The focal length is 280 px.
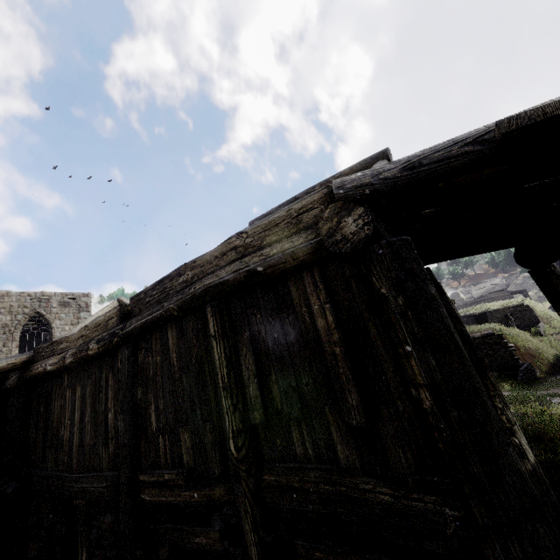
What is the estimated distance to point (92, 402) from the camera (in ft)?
18.3

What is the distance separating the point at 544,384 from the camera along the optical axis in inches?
520

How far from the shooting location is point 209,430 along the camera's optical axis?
12.4 feet

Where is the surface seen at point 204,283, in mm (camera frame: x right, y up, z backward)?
(-1102, -45, -4078)

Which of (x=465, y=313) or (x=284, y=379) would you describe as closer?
(x=284, y=379)

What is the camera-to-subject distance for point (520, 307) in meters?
28.3

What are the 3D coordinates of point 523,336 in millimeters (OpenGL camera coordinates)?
(17325, -4012, -19906)

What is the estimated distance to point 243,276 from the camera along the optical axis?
368 cm

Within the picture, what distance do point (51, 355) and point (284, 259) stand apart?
718 cm

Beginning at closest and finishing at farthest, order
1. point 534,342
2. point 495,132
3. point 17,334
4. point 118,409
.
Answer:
point 495,132, point 118,409, point 17,334, point 534,342

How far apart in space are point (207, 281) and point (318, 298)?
5.87 feet

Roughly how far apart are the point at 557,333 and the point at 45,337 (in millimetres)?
43013

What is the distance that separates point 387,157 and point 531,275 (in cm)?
416

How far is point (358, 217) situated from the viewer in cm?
278

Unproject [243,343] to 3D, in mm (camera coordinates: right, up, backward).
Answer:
(-462, -807, -3561)

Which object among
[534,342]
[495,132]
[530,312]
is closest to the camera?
[495,132]

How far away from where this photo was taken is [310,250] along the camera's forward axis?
10.2ft

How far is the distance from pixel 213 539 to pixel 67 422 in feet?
15.3

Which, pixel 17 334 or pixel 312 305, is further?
pixel 17 334

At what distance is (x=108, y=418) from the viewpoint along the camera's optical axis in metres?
5.12

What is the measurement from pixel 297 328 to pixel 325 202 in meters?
1.46

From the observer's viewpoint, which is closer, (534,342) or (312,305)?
(312,305)

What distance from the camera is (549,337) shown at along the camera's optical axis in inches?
937
